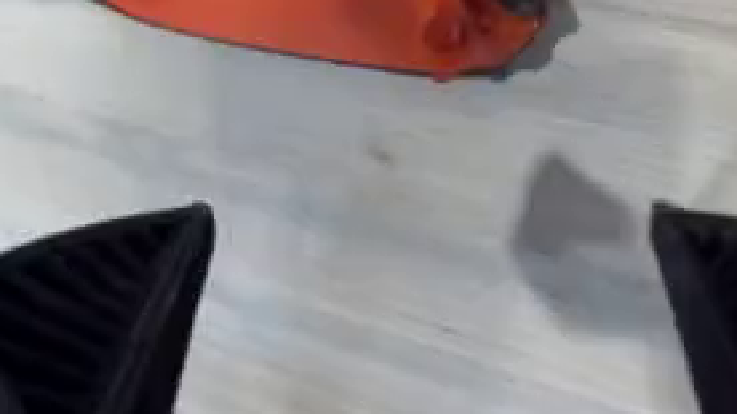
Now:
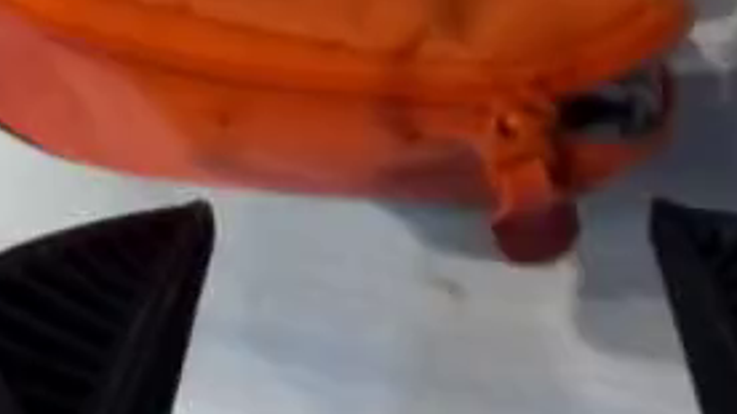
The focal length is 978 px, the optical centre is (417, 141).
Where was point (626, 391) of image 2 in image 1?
[492, 238]
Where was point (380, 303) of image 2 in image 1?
[331, 167]
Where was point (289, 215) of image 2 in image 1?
[278, 97]
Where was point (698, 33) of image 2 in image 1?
out of view
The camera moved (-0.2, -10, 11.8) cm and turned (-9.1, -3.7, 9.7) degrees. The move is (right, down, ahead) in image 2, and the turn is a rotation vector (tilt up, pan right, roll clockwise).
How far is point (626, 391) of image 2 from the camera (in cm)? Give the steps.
In image 1: (492, 238)
Lens distortion: small
Without the rotation = (492, 238) rotated by (9.1, 3.7, -9.7) degrees = (558, 64)
Disparity in y = 64 - 391 = -327 px
Pixels from centre = 64 - 141 = -77 px
Depth = (focal length × move down - pixels from centre × move ahead) / disparity = (978 × (-10) - (-77) × 11.8) / (-327) = (-9780 - (-908.6)) / (-327) = -8871.4 / (-327) = 27.1 cm
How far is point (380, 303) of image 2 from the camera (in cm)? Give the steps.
In image 1: (331, 167)
Lens distortion: small
Without the rotation = (331, 167) rotated by (9.1, 3.7, -9.7) degrees = (386, 21)
Disparity in y = 21 - 303 = -282 px
Pixels from centre = 21 - 141 = -120 px
Depth = (focal length × move down - pixels from centre × move ahead) / disparity = (978 × (-10) - (-120) × 11.8) / (-282) = (-9780 - (-1416)) / (-282) = -8364 / (-282) = 29.7 cm
